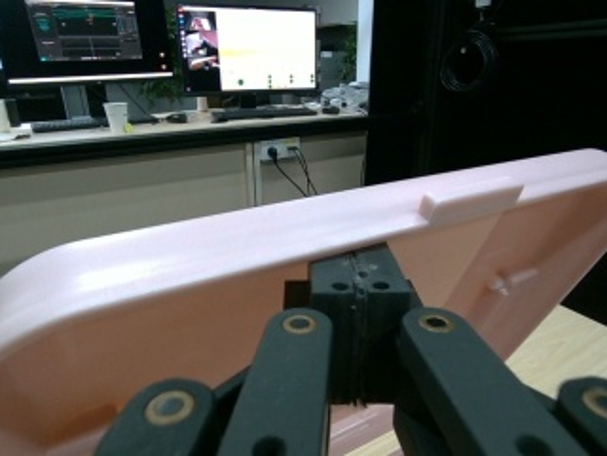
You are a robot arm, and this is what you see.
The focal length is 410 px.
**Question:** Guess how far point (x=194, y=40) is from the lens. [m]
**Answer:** about 1.705 metres

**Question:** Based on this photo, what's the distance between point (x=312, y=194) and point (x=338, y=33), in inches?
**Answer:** about 79.8 inches

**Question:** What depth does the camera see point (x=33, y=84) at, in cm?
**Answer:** about 161.1 centimetres

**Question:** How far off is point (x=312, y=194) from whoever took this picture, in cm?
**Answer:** about 181.8 centimetres

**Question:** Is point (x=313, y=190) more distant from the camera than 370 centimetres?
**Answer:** nope

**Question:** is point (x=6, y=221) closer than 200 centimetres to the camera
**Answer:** yep

